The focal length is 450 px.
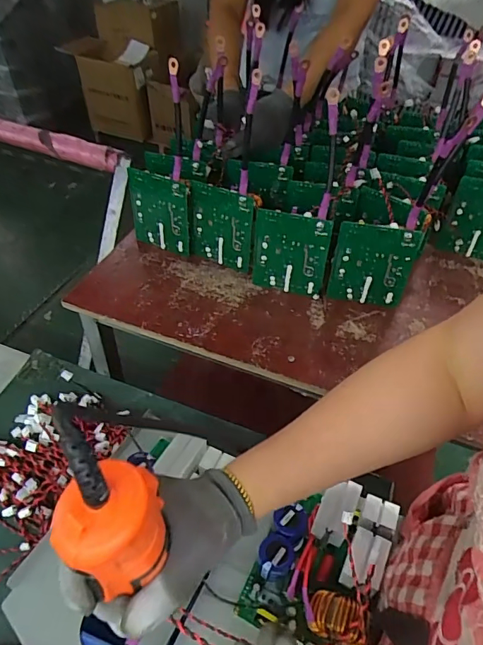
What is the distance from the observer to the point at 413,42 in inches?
65.43

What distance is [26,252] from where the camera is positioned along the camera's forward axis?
6.740 feet

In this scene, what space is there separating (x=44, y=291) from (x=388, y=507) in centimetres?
189.6

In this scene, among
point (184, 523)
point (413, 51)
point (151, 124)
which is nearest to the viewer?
point (184, 523)

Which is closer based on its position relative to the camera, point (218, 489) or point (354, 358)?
point (218, 489)

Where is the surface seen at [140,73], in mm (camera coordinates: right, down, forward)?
(-455, -1116, 2009)

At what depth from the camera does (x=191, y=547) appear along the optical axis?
26.6cm

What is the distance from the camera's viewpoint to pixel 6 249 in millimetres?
2027

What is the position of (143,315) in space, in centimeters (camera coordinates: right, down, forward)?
(-15.9, -1.1, 72.9)

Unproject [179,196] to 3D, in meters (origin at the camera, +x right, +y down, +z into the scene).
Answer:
(-0.105, -0.213, 0.756)

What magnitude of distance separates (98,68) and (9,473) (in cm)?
200.3

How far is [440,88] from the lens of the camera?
1.877 metres

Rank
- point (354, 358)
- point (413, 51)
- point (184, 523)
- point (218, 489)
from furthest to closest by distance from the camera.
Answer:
point (413, 51) > point (354, 358) > point (218, 489) > point (184, 523)

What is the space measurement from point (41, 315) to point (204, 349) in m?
1.217

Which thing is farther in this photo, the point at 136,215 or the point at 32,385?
the point at 136,215

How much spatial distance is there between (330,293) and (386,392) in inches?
18.17

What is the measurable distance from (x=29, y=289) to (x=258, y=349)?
162.2cm

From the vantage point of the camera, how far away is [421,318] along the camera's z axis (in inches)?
29.86

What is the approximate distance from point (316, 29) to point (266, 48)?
118 mm

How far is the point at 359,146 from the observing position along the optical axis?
82.9cm

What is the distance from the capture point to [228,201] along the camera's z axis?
73.6 cm

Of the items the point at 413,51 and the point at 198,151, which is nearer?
the point at 198,151

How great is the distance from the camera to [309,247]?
719mm
